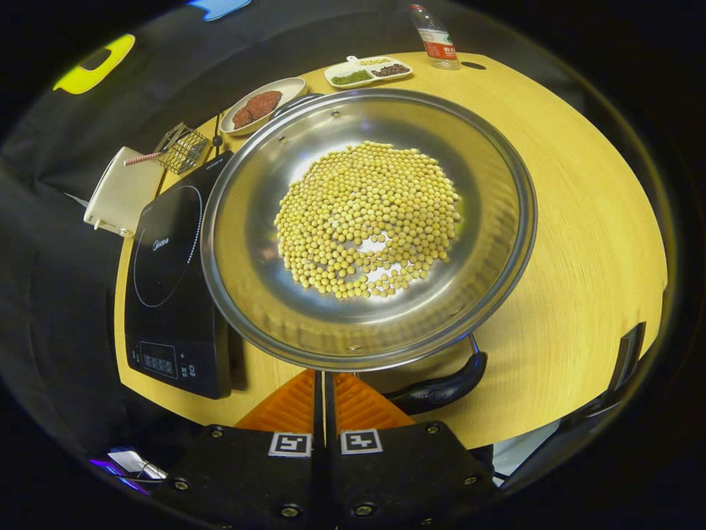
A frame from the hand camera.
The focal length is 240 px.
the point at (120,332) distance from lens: 12.5 inches
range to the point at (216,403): 8.1 inches
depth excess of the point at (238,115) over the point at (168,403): 5.4 inches
